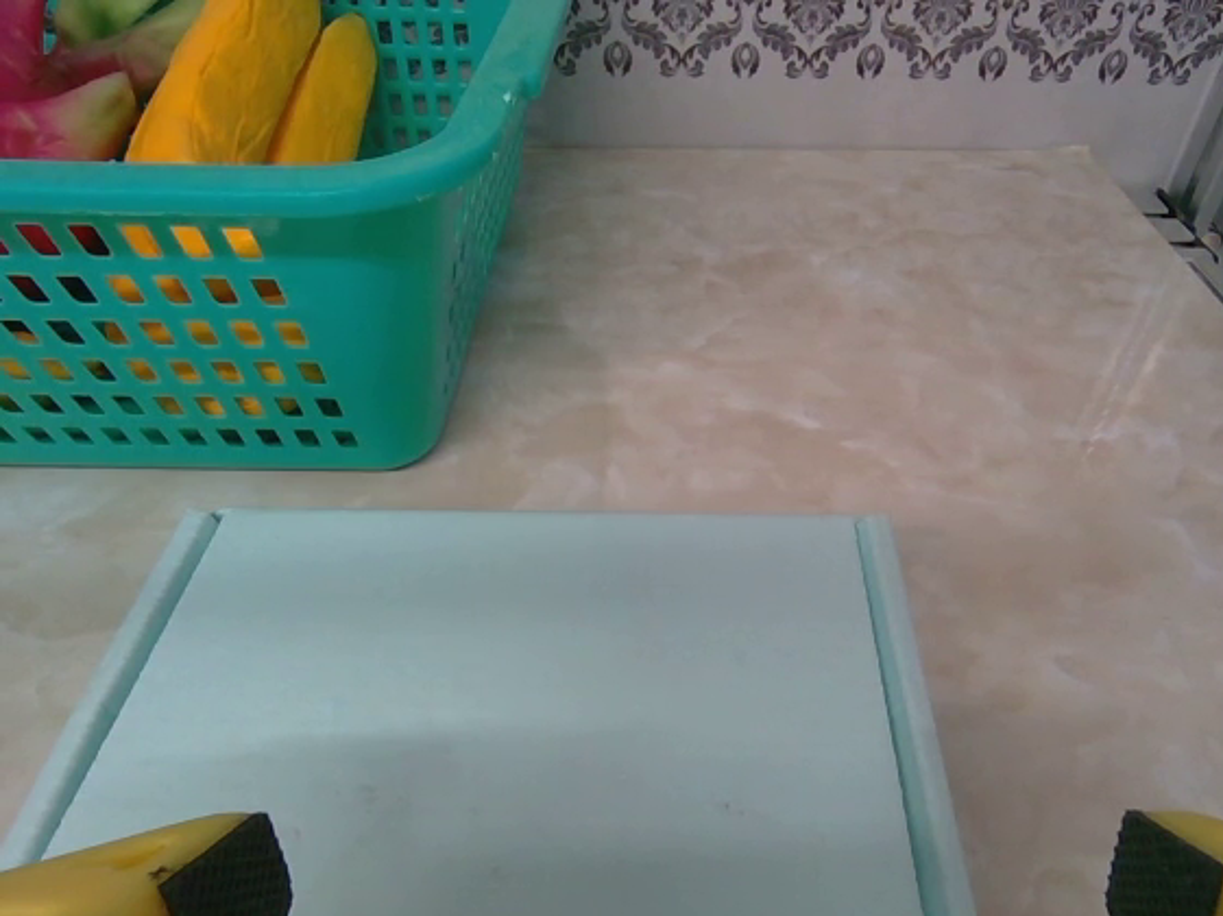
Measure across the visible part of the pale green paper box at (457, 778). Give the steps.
Physical size ~ 15.4 cm
Opposite edges: (40, 778), (945, 778)
Apparent size = 945 - 40 = 905 px
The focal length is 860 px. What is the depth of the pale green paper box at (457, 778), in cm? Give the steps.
Distance from the camera = focal length * physical size / apparent size = 860 * 15.4 / 905 = 14.6 cm
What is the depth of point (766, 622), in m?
0.168
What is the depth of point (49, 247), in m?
0.181
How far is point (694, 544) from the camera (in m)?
0.182
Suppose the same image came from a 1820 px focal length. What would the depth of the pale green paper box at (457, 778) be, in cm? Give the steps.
Distance from the camera = focal length * physical size / apparent size = 1820 * 15.4 / 905 = 31.0 cm
